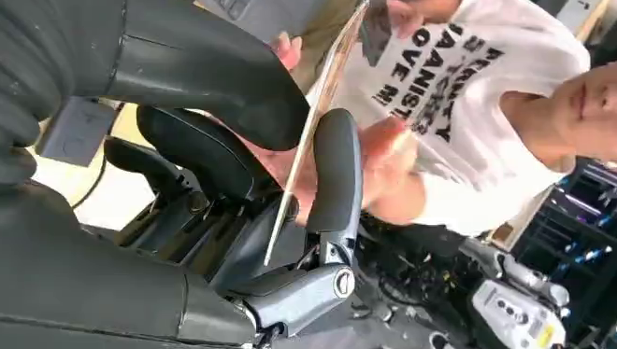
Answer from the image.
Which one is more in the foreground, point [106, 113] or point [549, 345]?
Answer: Point [106, 113]
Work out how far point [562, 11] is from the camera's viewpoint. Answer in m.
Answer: Approx. 2.44 m
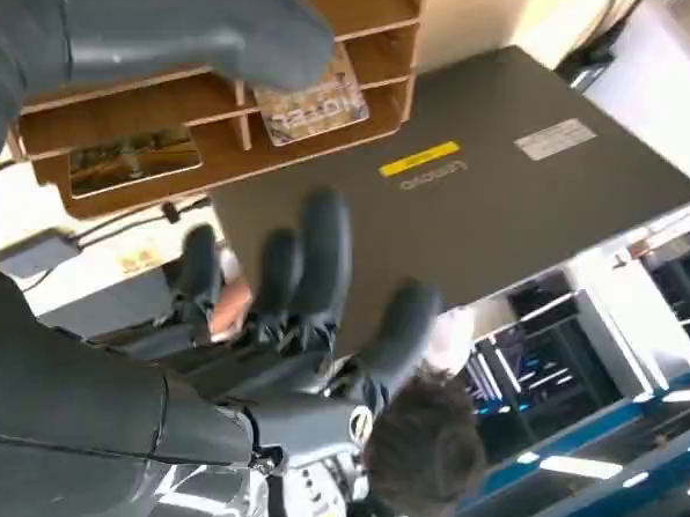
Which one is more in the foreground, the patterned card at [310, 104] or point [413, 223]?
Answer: The patterned card at [310, 104]
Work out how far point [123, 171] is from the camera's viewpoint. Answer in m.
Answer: Approx. 0.22 m
